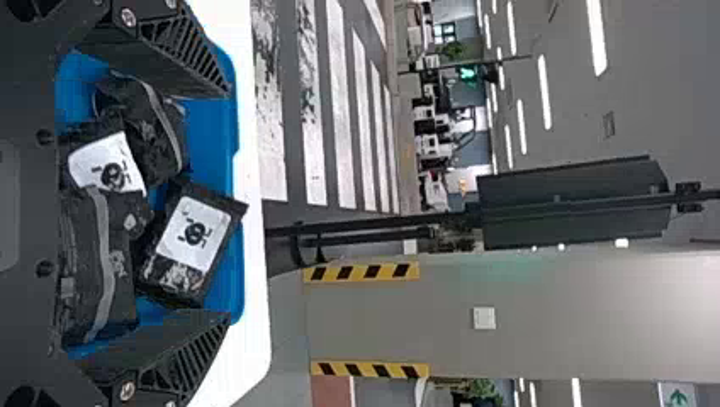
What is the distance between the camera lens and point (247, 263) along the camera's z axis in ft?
1.890

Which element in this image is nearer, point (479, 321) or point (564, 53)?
point (479, 321)

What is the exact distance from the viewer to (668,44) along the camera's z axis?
2853 mm

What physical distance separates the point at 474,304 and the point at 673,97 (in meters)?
2.322

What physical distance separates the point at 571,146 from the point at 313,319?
436.1cm

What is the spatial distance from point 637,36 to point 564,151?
88.52 inches

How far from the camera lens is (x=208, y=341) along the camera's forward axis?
0.149 metres

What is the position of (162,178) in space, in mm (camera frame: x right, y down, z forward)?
(-204, -23, 368)

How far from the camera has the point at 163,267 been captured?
1.210 feet

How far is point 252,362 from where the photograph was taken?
1.861ft

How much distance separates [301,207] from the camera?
2636 mm

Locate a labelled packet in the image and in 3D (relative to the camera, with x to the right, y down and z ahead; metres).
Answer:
(191, 243), at (-0.186, 0.044, 0.390)

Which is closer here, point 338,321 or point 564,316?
point 564,316

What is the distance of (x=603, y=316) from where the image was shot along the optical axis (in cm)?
205.9

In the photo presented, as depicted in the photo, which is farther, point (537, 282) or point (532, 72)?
point (532, 72)

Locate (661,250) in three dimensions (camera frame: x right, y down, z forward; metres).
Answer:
(1.732, 0.284, 2.141)

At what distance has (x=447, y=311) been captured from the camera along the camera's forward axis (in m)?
2.285

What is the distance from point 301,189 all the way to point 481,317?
4.838ft
